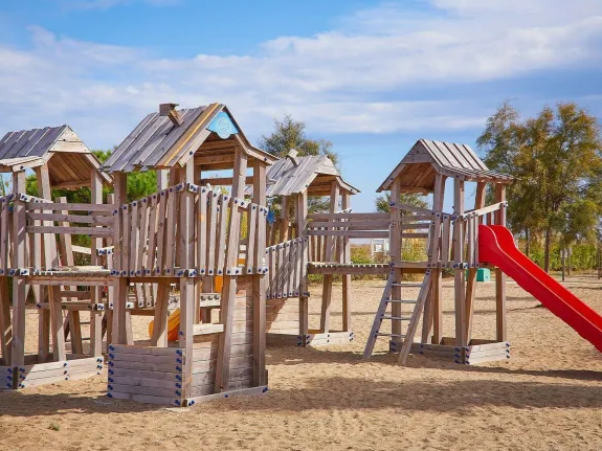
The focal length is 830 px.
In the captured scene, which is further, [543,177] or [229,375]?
[543,177]

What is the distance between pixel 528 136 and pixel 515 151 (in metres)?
0.70

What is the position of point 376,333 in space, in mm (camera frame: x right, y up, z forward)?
(1305, -1866, 14292)

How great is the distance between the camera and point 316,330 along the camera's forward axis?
17.8 meters

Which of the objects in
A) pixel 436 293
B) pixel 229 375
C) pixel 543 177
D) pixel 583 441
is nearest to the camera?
pixel 583 441

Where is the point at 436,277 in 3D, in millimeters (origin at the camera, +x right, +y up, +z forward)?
(2385, -924, 14578)

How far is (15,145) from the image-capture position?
12.7 metres

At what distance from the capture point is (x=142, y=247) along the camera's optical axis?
9861mm

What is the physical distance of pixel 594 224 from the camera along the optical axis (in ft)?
95.0

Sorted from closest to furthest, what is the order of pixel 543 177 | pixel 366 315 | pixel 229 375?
pixel 229 375 < pixel 366 315 < pixel 543 177

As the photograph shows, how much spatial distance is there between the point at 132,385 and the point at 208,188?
2.52m

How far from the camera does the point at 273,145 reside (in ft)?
141

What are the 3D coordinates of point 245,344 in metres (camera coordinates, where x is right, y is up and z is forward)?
(-0.71, -1.52, 10.54)

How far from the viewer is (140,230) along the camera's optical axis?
32.3ft

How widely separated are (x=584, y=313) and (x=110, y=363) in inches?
309

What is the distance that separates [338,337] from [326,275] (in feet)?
4.19

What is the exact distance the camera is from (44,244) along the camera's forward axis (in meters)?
11.9

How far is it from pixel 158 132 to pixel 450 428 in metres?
5.05

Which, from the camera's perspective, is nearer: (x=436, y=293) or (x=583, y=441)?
(x=583, y=441)

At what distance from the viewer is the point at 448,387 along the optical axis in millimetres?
10979

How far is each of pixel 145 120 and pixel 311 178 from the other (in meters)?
6.08

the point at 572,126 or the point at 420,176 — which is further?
the point at 572,126

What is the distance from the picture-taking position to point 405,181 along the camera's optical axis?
51.6 ft
